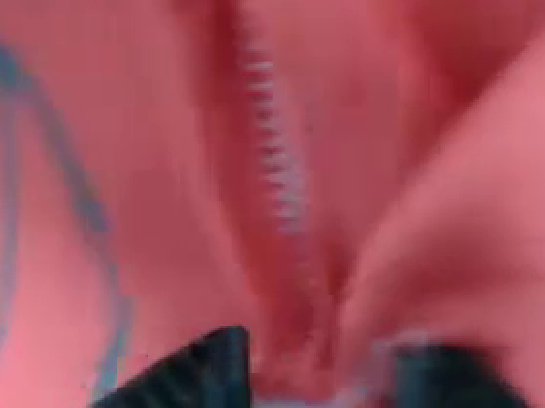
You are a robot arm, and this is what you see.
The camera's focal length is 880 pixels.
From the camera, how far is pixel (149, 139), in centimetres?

Around 13.6 centimetres.

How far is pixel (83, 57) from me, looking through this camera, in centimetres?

The camera is 13.6 centimetres from pixel (83, 57).

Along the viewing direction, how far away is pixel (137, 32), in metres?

Pixel (137, 32) sits about 0.133 metres away.

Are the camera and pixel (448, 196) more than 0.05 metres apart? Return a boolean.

True

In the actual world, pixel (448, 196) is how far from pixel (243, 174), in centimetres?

Estimated: 3.2 centimetres.

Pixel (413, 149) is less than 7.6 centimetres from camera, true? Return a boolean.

False

